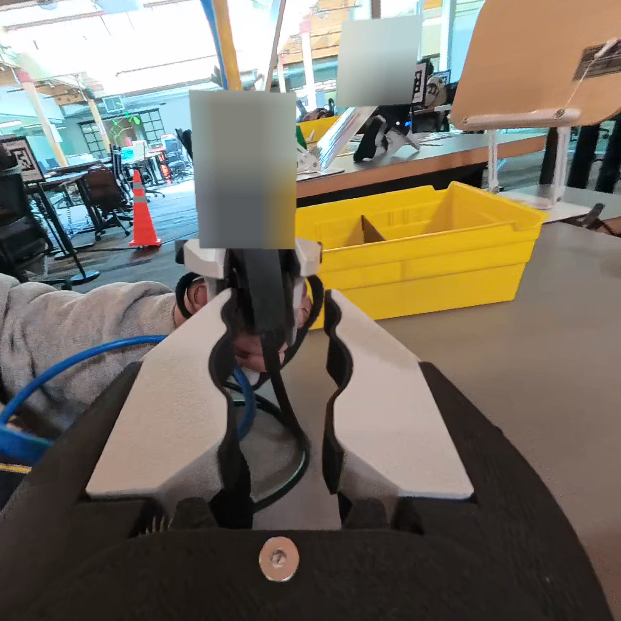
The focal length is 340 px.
- Compute the depth of the spot at x=496, y=229 in camera coordinates.
1. 36.9 centimetres
2. 21.5 centimetres
- 1. 36.9 centimetres
- Camera-wise, the spot at x=404, y=222 or the spot at x=586, y=133, which is closer?
1. the spot at x=586, y=133
2. the spot at x=404, y=222
- 2. the spot at x=404, y=222
- What's the distance to the spot at x=580, y=202 from the camera position?
1. 149.7 centimetres
2. 71.5 centimetres
- 2. 71.5 centimetres
- Where along the depth axis is the spot at x=500, y=288, counting from the camera?
1. 20.9 centimetres
2. 41.3 centimetres
- 2. 41.3 centimetres
- distance the spot at x=404, y=222 and the spot at x=619, y=46
1. 182.8 centimetres
2. 60.8 centimetres
3. 105.5 centimetres
4. 35.1 centimetres
- 4. 35.1 centimetres
- How far away does the spot at x=176, y=530 sit from the point where this was shot?
1. 5.2 centimetres
2. 10.4 centimetres
- 1. 5.2 centimetres
